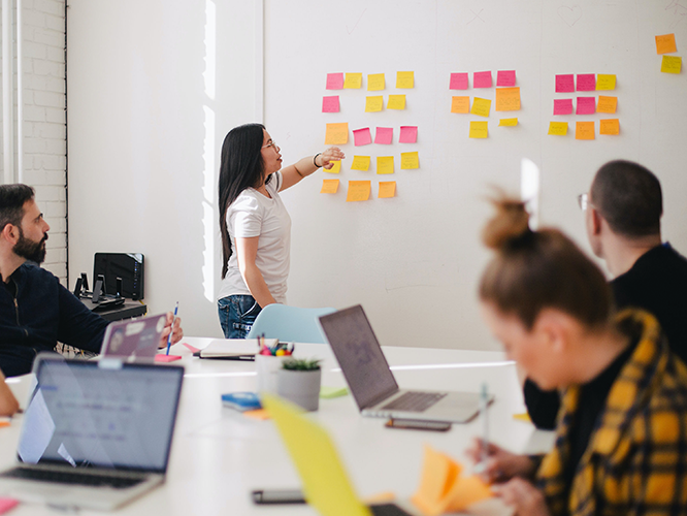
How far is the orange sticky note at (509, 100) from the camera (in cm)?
328.5
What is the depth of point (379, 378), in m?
1.672
